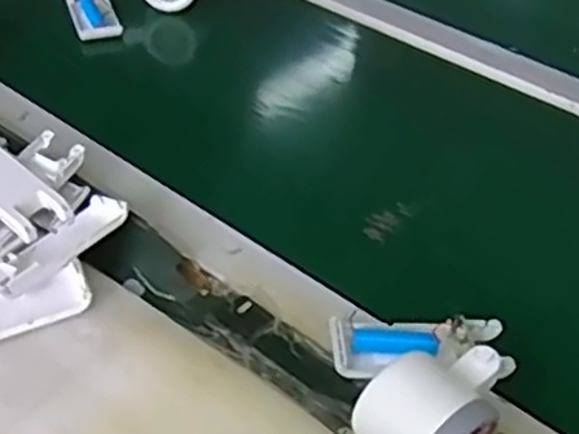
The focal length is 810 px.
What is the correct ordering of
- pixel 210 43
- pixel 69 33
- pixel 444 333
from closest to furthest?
pixel 444 333, pixel 69 33, pixel 210 43

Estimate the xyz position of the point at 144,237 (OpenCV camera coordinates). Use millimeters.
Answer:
(-97, 14, 533)

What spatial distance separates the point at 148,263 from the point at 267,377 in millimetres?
118

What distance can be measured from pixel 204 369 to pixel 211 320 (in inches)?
1.98

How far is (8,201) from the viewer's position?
0.527m

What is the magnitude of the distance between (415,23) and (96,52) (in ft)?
1.048

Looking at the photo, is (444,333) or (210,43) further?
(210,43)

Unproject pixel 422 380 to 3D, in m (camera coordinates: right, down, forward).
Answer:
(0.069, 0.085, 0.423)

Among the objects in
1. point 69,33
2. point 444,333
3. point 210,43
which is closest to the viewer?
point 444,333

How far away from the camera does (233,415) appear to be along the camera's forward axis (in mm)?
434

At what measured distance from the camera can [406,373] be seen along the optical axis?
1.384ft

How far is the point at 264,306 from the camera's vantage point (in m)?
0.515

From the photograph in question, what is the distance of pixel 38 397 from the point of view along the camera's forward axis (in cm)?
43.8

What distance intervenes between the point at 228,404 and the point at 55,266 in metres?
0.147

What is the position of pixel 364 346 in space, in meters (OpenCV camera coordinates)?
(0.044, 0.076, 0.474)

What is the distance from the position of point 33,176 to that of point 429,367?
29.3 centimetres

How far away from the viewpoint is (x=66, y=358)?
1.504 ft

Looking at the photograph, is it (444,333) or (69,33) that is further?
(69,33)

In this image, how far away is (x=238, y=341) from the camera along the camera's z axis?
49.4 cm

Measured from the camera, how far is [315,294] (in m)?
0.507

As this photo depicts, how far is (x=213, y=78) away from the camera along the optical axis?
81.0 cm

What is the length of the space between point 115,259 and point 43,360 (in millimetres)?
91
